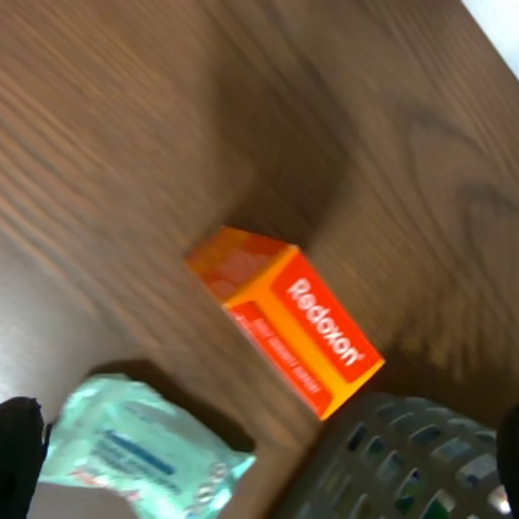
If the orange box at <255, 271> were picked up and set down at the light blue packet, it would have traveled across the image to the left.
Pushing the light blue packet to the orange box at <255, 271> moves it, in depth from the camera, closer
